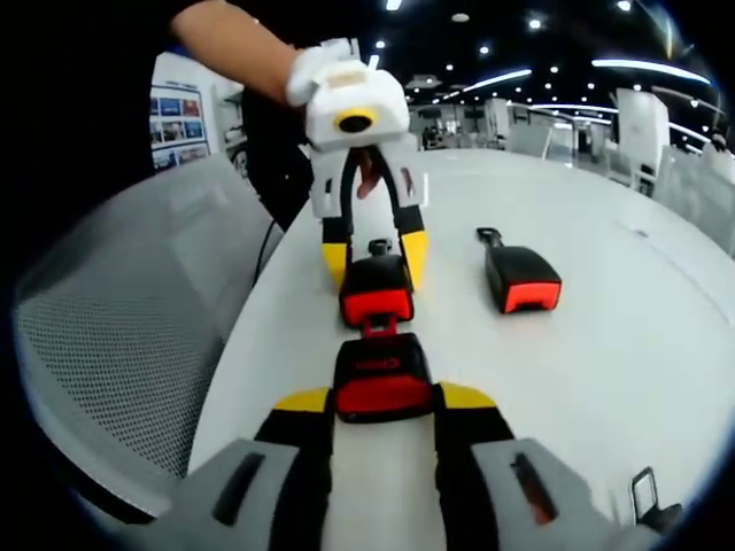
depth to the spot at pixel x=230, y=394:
5.4in
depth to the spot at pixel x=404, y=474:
3.4in
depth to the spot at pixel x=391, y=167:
7.0in
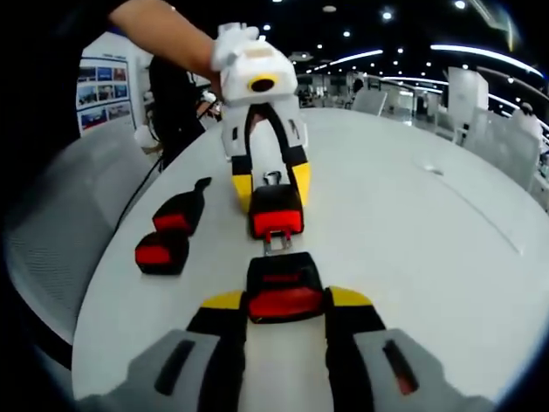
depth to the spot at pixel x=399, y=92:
161.1in
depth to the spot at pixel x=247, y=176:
7.7in
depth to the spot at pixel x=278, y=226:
6.8in
